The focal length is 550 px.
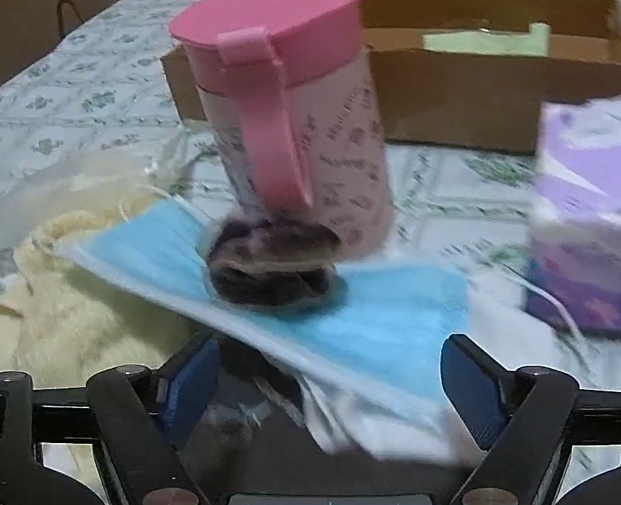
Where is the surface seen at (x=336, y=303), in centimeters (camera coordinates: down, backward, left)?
(2.3, -24.2, -1.2)

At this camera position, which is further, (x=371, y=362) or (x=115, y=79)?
(x=115, y=79)

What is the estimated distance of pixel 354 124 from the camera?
24.8 centimetres

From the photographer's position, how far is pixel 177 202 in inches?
11.66

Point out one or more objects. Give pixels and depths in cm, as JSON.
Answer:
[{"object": "blue mask", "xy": [315, 315], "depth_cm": 23.8}, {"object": "pink cup", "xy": [290, 118], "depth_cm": 22.1}]

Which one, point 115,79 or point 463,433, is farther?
point 115,79

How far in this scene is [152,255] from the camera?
0.809 ft

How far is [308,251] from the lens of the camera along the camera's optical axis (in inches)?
8.78

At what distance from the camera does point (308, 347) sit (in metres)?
0.204

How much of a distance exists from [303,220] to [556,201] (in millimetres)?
116

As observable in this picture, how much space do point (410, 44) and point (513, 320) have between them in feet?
1.144

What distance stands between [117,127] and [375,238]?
297mm

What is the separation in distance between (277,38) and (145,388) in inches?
5.86

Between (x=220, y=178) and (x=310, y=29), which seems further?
(x=220, y=178)

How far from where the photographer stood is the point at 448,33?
48.5cm

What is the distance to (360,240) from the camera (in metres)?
0.284

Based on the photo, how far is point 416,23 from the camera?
49.9 cm

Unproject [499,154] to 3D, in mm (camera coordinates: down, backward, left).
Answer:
(-61, -327, -120)
